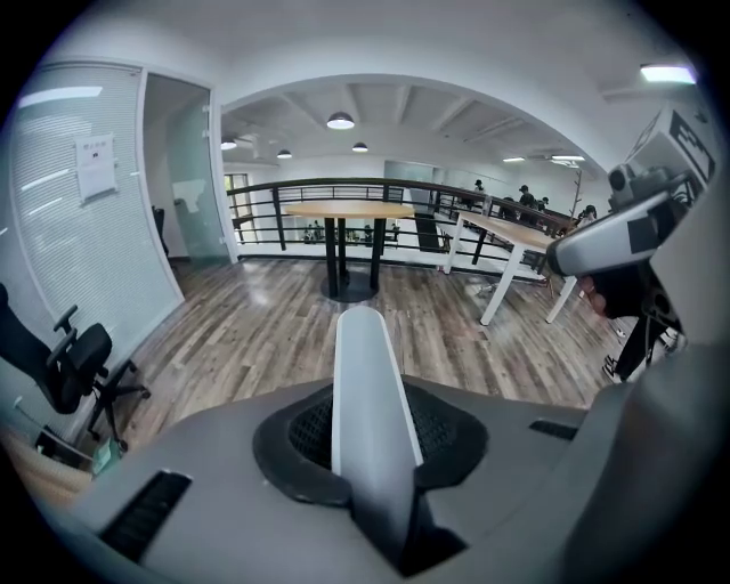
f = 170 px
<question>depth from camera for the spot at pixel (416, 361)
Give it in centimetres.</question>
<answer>It's about 99.2cm away.</answer>
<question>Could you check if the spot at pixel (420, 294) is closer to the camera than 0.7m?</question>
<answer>no</answer>
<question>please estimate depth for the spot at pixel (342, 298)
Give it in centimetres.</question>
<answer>147.2cm, roughly.</answer>
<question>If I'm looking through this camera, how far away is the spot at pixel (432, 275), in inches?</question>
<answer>I'd say 77.1in.</answer>
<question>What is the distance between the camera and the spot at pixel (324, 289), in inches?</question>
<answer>It's 62.5in away.</answer>
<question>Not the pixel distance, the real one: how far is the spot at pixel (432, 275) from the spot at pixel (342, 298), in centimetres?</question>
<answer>It comes to 113.2cm.</answer>
